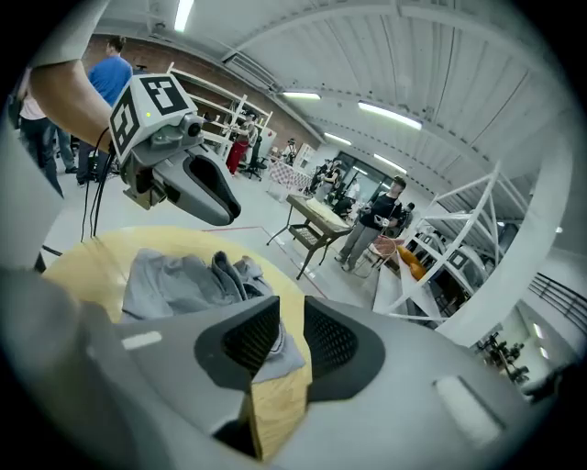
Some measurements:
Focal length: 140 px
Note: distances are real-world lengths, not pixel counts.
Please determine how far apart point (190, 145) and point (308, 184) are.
11.6 feet
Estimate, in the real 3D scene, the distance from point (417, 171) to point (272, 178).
14.2 feet
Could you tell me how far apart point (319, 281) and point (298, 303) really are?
4.4 feet
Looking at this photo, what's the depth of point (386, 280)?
6.9 feet
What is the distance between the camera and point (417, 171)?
10.6 feet
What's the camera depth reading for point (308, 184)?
11.4 feet
